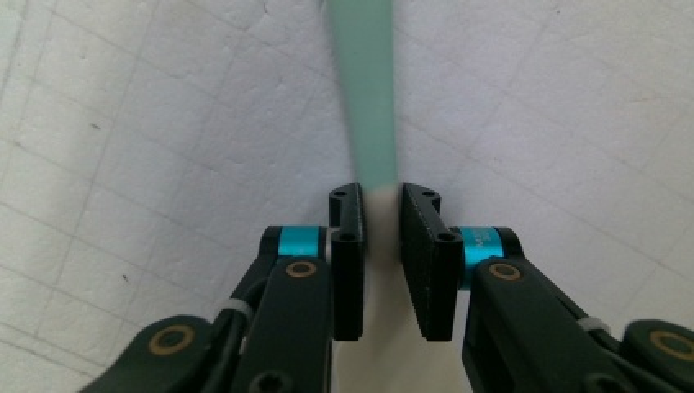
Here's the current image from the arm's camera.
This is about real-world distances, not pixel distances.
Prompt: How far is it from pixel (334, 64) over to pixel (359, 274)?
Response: 57mm

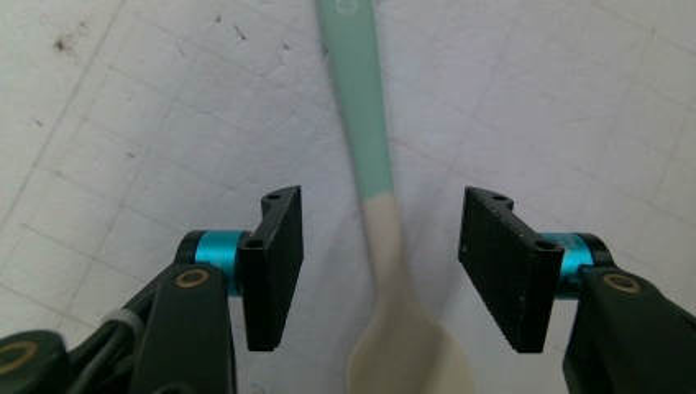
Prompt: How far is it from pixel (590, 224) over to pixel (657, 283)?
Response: 33mm

